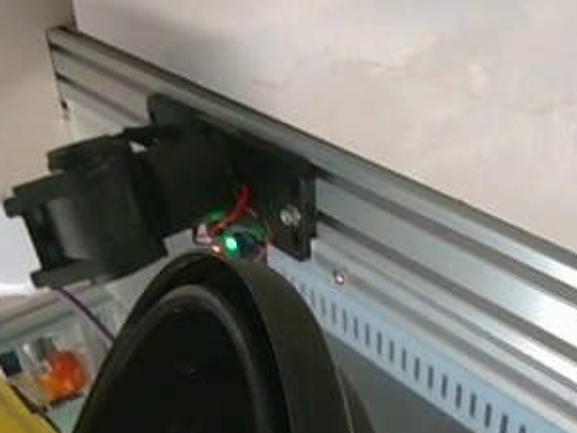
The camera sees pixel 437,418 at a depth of 0.448 m.
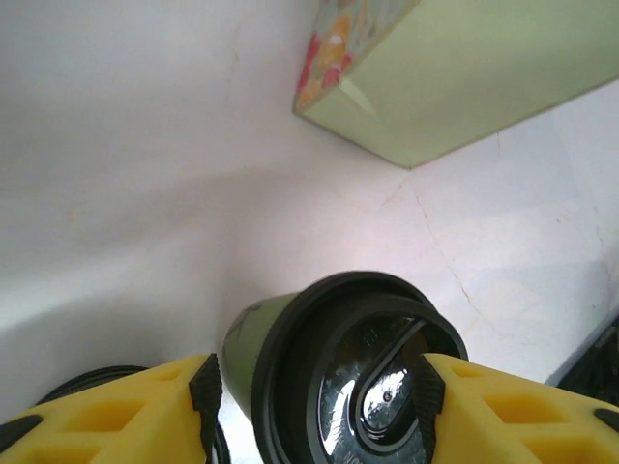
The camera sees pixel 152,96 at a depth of 0.225 m.
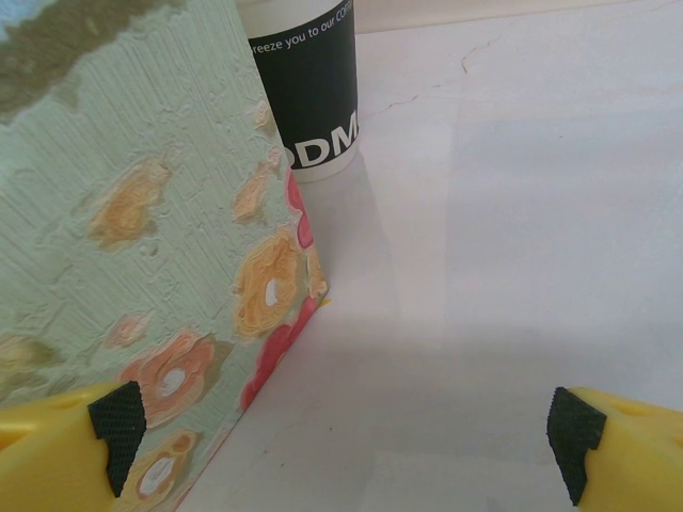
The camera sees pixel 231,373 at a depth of 0.151 m.
